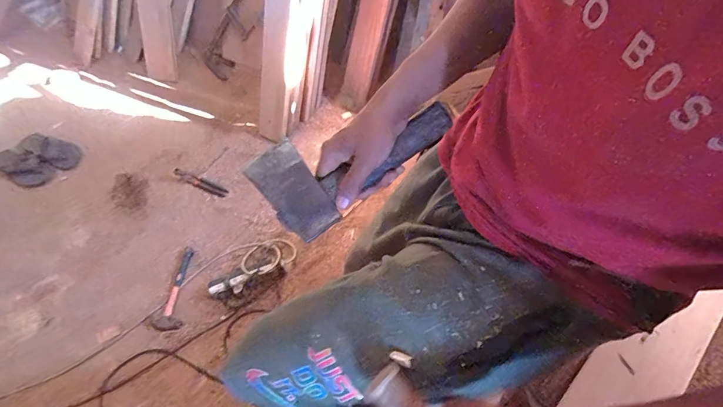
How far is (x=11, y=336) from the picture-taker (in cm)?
122.0

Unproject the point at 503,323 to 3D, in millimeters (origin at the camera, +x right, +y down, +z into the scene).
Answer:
(137, 115, 380)

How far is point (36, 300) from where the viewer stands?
128.5 cm

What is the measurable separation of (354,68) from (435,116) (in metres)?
1.320

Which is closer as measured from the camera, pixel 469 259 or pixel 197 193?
pixel 469 259

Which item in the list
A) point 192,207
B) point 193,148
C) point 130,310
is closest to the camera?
point 130,310

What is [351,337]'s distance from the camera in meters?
0.417

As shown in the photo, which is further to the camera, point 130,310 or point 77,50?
point 77,50

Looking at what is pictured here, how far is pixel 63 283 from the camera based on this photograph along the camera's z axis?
4.323 ft

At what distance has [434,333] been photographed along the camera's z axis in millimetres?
397

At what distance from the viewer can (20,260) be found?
4.447 ft

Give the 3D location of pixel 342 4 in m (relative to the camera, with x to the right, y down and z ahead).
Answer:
(-0.074, -0.772, 1.529)

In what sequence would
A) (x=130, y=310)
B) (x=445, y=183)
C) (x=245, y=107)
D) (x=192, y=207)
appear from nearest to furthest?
(x=445, y=183) → (x=130, y=310) → (x=192, y=207) → (x=245, y=107)

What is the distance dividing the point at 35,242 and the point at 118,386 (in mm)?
655

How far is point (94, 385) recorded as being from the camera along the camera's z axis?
3.757 ft

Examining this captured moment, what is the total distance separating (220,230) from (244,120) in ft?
1.807

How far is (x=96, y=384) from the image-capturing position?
1.147 m

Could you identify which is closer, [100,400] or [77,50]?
[100,400]

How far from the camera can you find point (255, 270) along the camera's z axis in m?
1.263

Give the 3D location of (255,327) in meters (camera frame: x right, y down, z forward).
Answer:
(-0.328, 0.387, 1.226)

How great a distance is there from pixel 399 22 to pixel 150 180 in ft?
3.826

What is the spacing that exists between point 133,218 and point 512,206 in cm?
147.1

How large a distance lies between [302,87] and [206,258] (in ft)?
2.406
